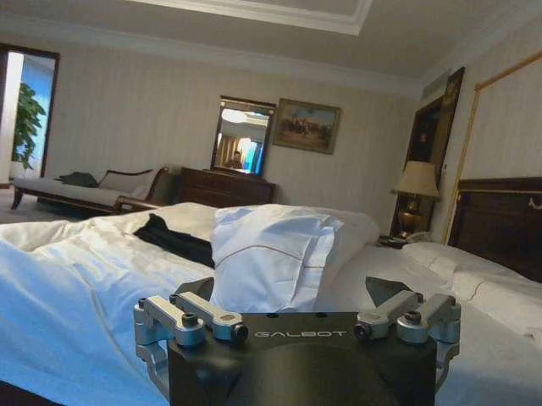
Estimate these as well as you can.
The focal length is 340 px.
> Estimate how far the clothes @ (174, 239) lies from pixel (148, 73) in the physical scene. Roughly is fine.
Approximately 13 feet
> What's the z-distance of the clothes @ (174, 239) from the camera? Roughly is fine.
Approximately 4 feet
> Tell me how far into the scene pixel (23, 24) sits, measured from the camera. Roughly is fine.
Approximately 15 feet
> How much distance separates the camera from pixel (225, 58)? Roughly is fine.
Approximately 14 feet
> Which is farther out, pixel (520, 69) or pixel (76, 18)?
Pixel (76, 18)
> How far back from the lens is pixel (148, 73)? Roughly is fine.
Approximately 15 feet
